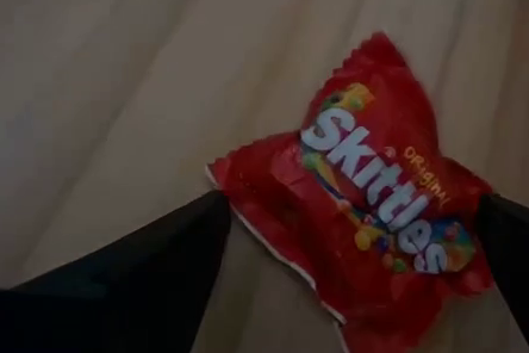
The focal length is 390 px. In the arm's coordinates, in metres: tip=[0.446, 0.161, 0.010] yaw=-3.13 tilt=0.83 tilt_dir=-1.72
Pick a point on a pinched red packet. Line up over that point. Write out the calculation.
Pinched red packet: at (352, 198)
Where the gripper would land: (357, 214)
Offset right in the picture ≈ -0.003 m
Offset up in the picture ≈ 0.002 m
Picture right, in the arm's axes = (cos(yaw), sin(yaw)) = (cos(-3.13), sin(-3.13)) = (-1.000, -0.012)
Picture up, in the arm's axes = (-sin(yaw), cos(yaw)) = (0.012, -1.000)
Move = offset right × picture right + offset up × picture up = -0.003 × (-1.000, -0.012) + 0.002 × (0.012, -1.000) = (0.003, -0.002) m
Goal = tip + move = (0.446, 0.161) + (0.003, -0.002) = (0.449, 0.159) m
Length of the move = √(0.003² + (-0.002)²) = 0.004 m
Lined up already (within 0.02 m)? 0.004 < 0.02, so yes
